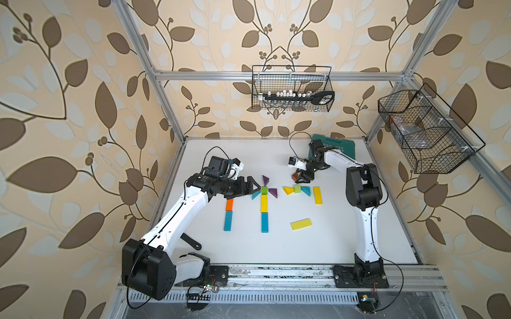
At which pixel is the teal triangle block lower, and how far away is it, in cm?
(307, 190), 97.5 cm
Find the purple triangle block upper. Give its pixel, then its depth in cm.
(273, 191), 98.1 cm
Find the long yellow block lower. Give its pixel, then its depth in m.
(302, 223), 0.886 m
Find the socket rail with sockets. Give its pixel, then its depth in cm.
(289, 97), 83.5 cm
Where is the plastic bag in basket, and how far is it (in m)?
(412, 135), 0.712 m
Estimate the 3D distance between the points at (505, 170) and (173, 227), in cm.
91.2
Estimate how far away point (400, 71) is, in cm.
93.0
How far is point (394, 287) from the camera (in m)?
0.732
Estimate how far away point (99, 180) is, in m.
0.656
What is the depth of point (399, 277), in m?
0.700
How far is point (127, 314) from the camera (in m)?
0.693
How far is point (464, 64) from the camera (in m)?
0.676
